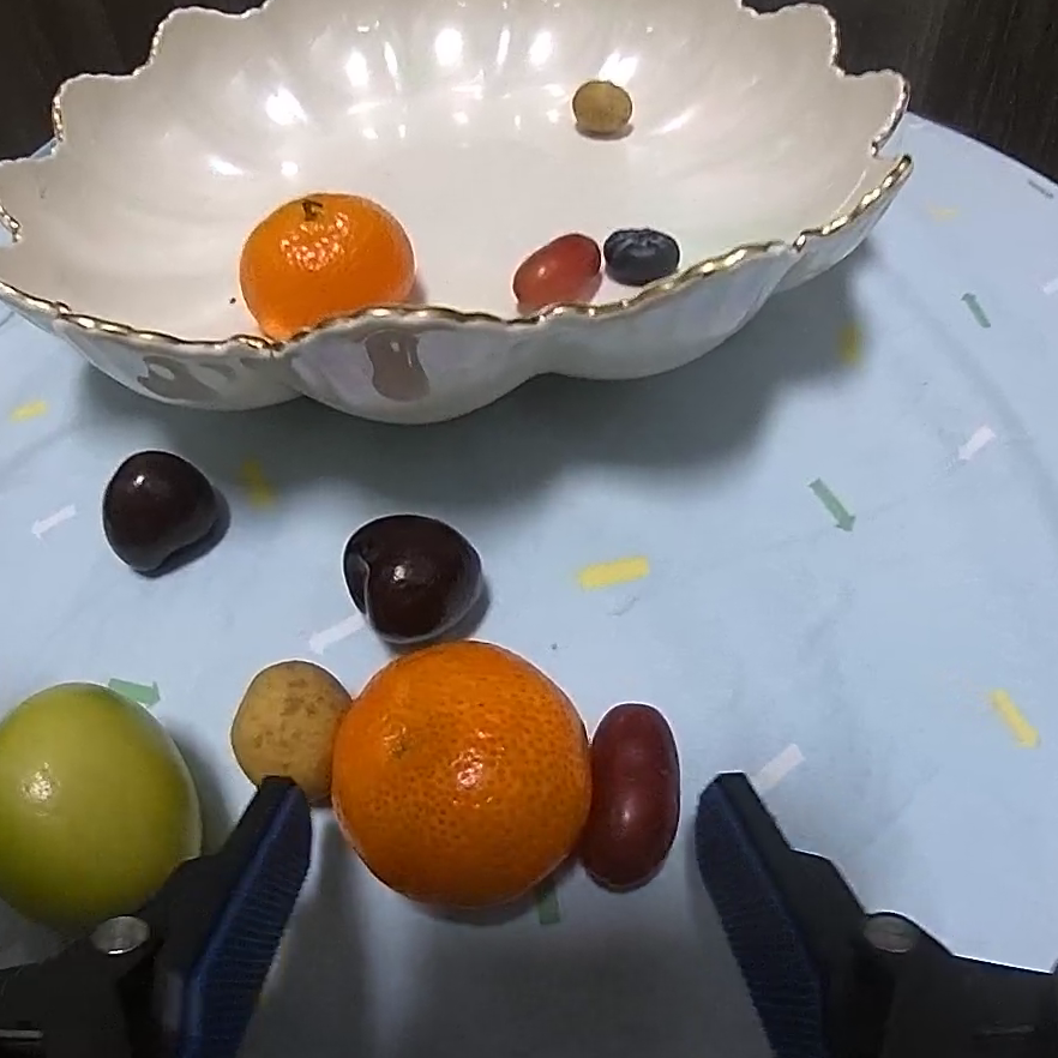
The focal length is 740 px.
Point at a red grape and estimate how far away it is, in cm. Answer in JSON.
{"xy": [631, 799], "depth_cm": 12.4}
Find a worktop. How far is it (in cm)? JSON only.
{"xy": [913, 607], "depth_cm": 15.1}
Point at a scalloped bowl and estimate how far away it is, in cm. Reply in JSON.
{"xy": [757, 55], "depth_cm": 20.5}
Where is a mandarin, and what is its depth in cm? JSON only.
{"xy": [463, 775], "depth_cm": 11.0}
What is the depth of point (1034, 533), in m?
0.156
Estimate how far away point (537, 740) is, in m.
0.113
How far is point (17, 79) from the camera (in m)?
0.507
